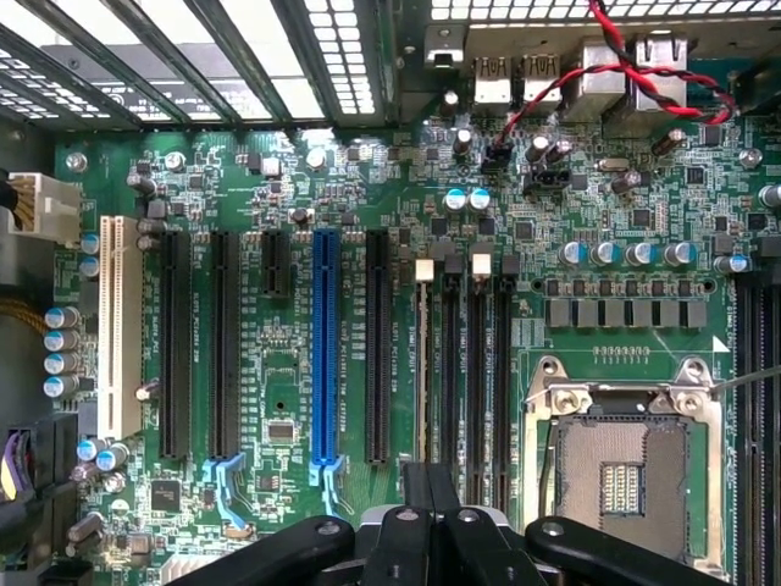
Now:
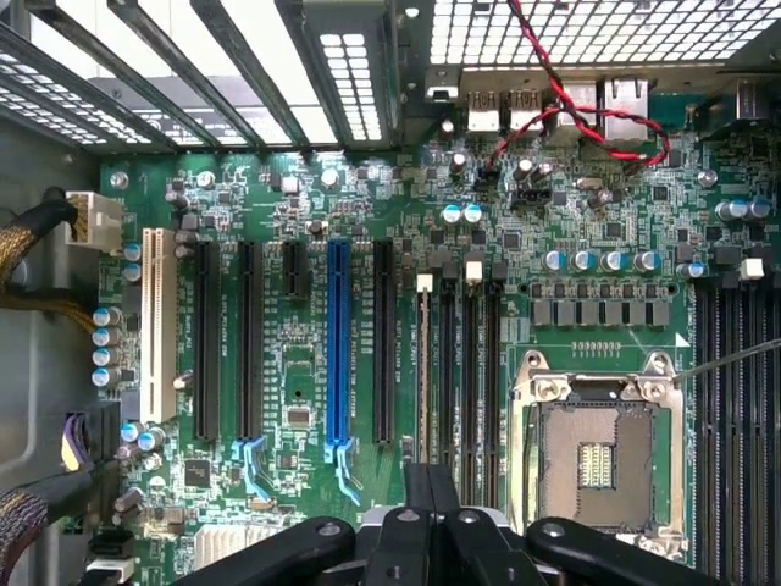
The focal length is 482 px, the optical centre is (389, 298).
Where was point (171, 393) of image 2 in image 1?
[134, 405]
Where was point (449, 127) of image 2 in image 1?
[453, 99]
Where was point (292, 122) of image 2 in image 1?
[272, 95]
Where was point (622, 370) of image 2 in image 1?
[652, 379]
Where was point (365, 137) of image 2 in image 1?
[355, 110]
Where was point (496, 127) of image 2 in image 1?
[507, 99]
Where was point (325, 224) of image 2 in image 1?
[310, 211]
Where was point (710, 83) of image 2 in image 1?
[760, 43]
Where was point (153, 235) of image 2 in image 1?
[112, 223]
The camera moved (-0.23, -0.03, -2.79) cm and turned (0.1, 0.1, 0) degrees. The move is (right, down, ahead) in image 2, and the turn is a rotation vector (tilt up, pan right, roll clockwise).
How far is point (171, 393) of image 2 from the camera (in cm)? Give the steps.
Same point in image 1: (134, 405)
Lens distortion: small
Without the rotation = (134, 405) rotated by (-0.1, -0.1, 0) degrees = (133, 406)
Parallax in x = 133 − 171 = -38 px
Pixels from centre = 133 − 389 = -256 px
Depth = (focal length × move right − pixels from centre × move ahead) / parallax = (482 × (-0.23) − (-256) × (-2.79)) / (-38) = (-110.86 − 714.24) / (-38) = -825.1 / (-38) = 21.7 cm
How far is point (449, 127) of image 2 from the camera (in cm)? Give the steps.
Same point in image 1: (453, 99)
Lens distortion: small
Without the rotation = (453, 99) rotated by (-0.1, -0.1, 0) degrees = (452, 100)
Parallax in y = 100 − 127 = -27 px
Pixels from centre = 100 − 298 = -198 px
Depth = (focal length × move down − pixels from centre × move ahead) / parallax = (482 × (-0.03) − (-198) × (-2.79)) / (-27) = (-14.46 − 552.42) / (-27) = -566.88 / (-27) = 21.0 cm
